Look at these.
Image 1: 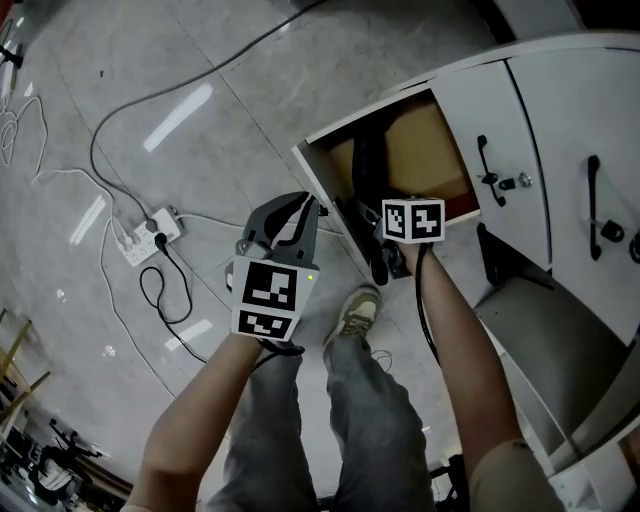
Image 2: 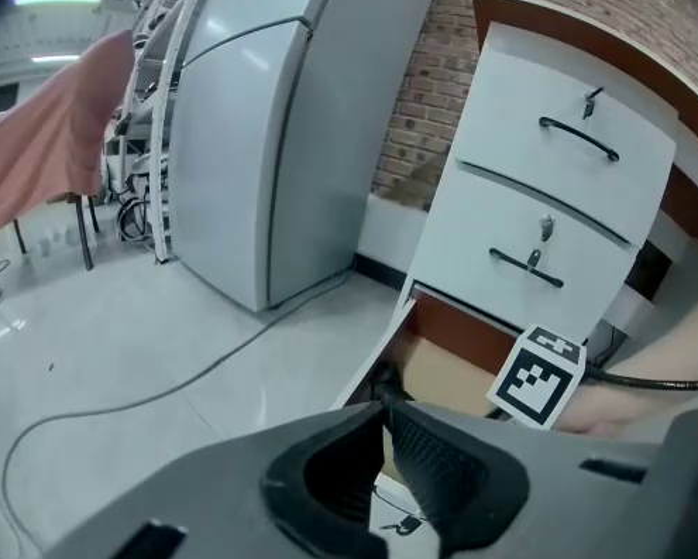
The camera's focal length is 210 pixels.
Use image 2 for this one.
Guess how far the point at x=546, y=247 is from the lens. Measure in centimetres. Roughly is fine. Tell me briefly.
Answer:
Depth: 21 centimetres.
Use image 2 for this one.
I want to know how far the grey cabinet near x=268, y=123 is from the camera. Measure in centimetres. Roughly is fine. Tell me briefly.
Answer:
It's 34 centimetres away.
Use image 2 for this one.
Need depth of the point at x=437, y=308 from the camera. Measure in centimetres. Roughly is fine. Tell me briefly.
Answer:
The camera is 36 centimetres from the point at x=437, y=308.
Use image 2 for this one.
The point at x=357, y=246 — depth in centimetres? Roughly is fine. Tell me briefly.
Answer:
I'd estimate 96 centimetres.
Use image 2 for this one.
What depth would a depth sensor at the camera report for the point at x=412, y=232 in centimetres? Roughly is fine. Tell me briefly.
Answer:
Maybe 83 centimetres.
